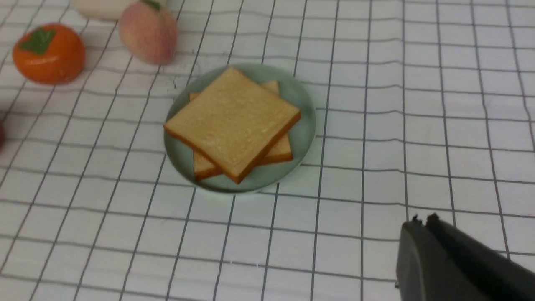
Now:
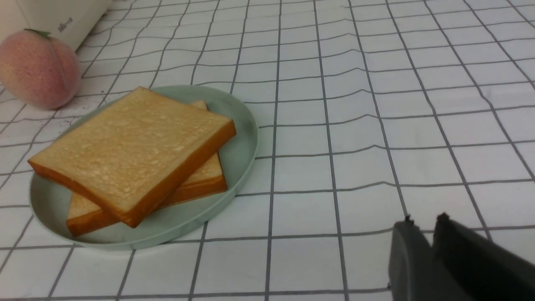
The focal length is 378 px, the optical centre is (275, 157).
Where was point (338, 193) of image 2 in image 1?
[365, 172]
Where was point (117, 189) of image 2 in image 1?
[228, 159]
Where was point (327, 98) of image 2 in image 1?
[368, 88]
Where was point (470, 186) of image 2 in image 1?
[452, 179]
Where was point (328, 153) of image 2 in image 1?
[362, 139]
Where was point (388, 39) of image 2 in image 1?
[428, 29]
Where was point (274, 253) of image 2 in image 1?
[321, 209]
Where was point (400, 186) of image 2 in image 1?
[407, 173]
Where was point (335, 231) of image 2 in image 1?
[360, 199]
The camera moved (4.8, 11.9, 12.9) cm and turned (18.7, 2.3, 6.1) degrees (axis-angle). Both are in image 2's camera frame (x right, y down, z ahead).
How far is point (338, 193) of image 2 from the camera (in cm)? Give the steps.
In image 1: (365, 172)
Lens distortion: small
Without the rotation = (365, 172) rotated by (-18.7, -2.3, -6.1) degrees = (362, 291)
Shift in y = 291 - 193 = 98 px
Pixels from centre = 291 - 157 = 134 px
Depth = (focal length * move down - pixels from centre * move ahead) / shift = (378 * 11.9 - 134 * 12.9) / 98 = (4498.2 - 1728.6) / 98 = 2769.6 / 98 = 28.3 cm
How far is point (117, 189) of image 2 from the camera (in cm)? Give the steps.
In image 1: (228, 159)
Lens distortion: small
Without the rotation = (228, 159) rotated by (-18.7, -2.3, -6.1) degrees = (217, 294)
Shift in y = 294 - 189 = 105 px
Pixels from centre = 294 - 157 = 137 px
Depth = (focal length * move down - pixels from centre * move ahead) / shift = (378 * 11.9 - 137 * 12.9) / 105 = (4498.2 - 1767.3) / 105 = 2730.9 / 105 = 26.0 cm
